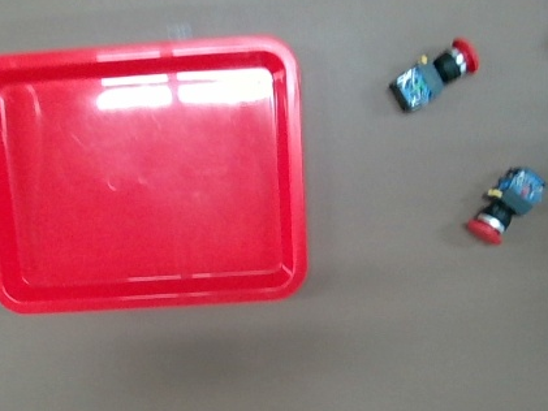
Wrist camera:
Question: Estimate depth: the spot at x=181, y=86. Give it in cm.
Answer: 51.9 cm.

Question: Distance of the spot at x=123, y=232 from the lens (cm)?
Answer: 52.7 cm.

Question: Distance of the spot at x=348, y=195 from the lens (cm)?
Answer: 54.5 cm.

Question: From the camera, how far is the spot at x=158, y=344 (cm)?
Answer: 54.2 cm.

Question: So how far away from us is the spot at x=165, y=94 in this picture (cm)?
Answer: 51.8 cm.

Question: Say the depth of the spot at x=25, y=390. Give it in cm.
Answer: 53.4 cm.

